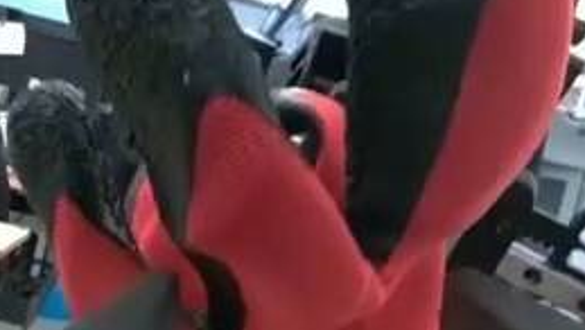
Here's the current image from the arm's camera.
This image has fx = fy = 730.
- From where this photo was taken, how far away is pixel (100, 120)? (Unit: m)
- around 0.124 m
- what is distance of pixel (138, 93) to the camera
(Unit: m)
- around 0.096 m
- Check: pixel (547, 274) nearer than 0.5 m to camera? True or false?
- true
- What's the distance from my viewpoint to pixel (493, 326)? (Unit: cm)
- around 8.8 cm
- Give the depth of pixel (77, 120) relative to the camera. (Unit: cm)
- around 12.3 cm
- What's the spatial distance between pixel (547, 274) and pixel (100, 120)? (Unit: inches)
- around 6.6 in
